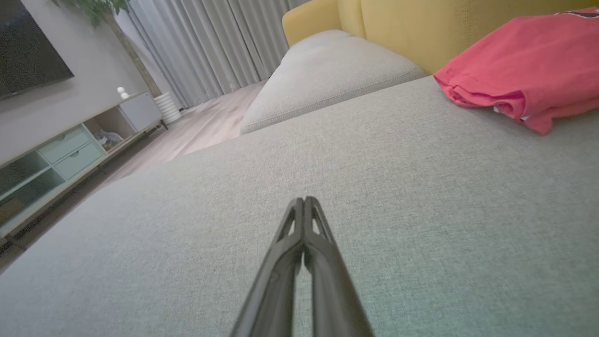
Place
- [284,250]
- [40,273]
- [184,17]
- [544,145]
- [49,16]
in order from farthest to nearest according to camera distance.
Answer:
1. [184,17]
2. [49,16]
3. [40,273]
4. [544,145]
5. [284,250]

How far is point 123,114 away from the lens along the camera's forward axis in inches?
95.77

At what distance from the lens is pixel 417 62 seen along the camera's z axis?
0.749m

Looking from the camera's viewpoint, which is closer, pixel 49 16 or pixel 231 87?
pixel 49 16

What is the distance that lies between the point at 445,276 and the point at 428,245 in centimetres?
2.2

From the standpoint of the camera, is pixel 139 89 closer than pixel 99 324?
No

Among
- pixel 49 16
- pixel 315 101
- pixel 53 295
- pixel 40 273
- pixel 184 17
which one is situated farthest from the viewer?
pixel 184 17

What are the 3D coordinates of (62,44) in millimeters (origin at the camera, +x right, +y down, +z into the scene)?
(-2324, -1221, 2280)

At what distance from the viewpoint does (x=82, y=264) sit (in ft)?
0.912

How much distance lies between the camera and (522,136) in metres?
0.203

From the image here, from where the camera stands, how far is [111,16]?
9.283ft

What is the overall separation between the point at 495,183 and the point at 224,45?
393.5 centimetres

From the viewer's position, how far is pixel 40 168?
64.88 inches

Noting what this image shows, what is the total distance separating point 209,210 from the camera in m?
0.268

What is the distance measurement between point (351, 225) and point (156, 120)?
10.705 feet

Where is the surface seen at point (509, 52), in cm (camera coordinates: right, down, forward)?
(22.9, -12.7, 25.6)

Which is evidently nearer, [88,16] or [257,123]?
[257,123]

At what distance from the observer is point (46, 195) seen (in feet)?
5.322

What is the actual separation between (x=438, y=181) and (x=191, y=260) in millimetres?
230

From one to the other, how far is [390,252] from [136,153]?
2999mm

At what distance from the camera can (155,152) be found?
2.256 m

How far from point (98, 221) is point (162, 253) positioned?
21.3 centimetres

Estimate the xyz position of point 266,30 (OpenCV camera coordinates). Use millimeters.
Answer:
(-452, -1892, 3373)
